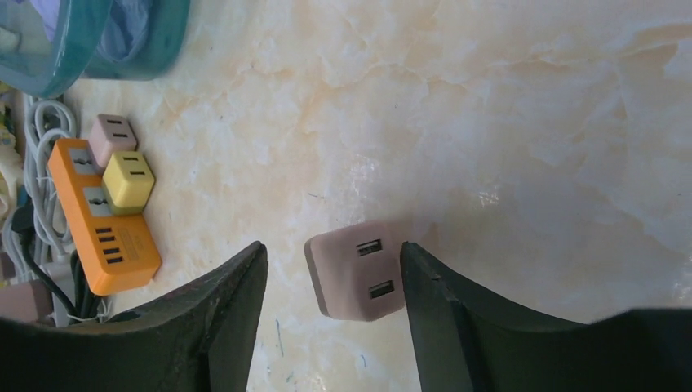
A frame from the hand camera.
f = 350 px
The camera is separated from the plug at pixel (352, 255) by 0.15 metres.
